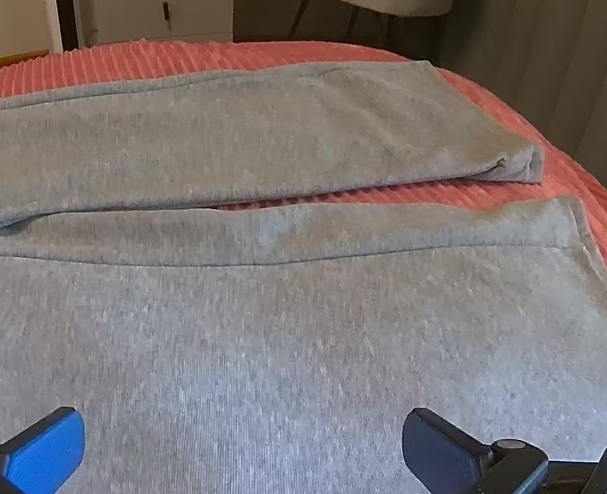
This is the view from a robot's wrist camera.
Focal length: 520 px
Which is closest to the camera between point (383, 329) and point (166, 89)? Point (383, 329) is closer to the camera.
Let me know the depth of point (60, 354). Around 27.2 cm.
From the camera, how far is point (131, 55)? Maybe 61.5 cm.
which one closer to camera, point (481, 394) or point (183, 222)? Point (481, 394), I think.
